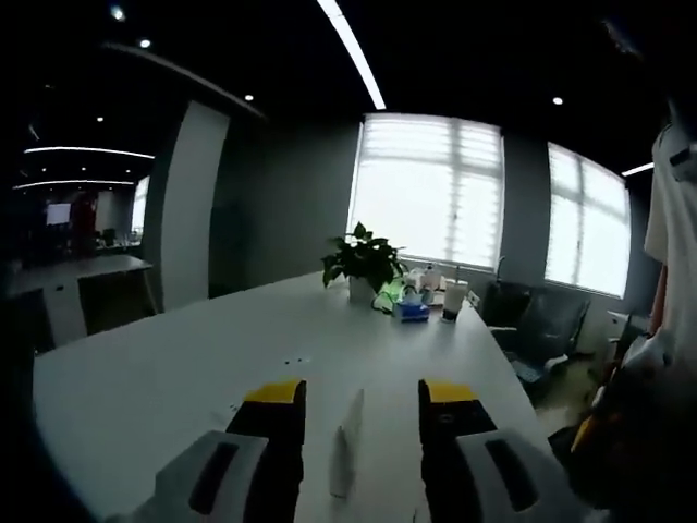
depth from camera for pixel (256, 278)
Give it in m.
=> 2.86 meters.
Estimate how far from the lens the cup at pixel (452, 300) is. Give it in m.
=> 0.92 meters.
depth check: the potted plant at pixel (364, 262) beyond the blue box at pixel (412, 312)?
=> Yes.
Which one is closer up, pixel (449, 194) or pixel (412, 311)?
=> Pixel (412, 311).
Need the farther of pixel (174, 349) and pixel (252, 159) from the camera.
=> Pixel (252, 159).
